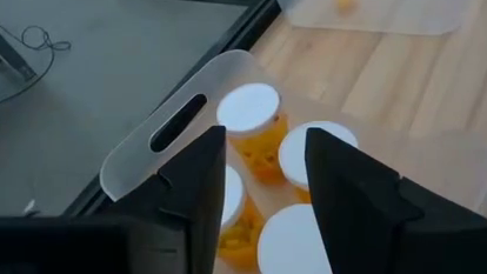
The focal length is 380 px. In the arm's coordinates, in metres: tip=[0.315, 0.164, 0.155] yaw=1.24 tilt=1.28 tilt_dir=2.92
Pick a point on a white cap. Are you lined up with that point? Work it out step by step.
White cap: at (249, 106)
Spot straight below the gripper: below the picture
Gap right in the picture ≈ -0.034 m
Gap up in the picture ≈ 0.126 m
Picture right, in the arm's axes = (cos(yaw), sin(yaw)) = (cos(1.24), sin(1.24)) = (0.325, 0.946)
Picture up, in the arm's axes = (-sin(yaw), cos(yaw)) = (-0.946, 0.325)
Move = gap right × picture right + gap up × picture up = -0.034 × (0.325, 0.946) + 0.126 × (-0.946, 0.325) = (-0.130, 0.009) m
New position = tip + move = (0.315, 0.164) + (-0.130, 0.009) = (0.185, 0.173) m
Length of the move = √((-0.130)² + 0.009²) = 0.130 m
Lined up (within 0.02 m)? 0.130 ≥ 0.02, so no
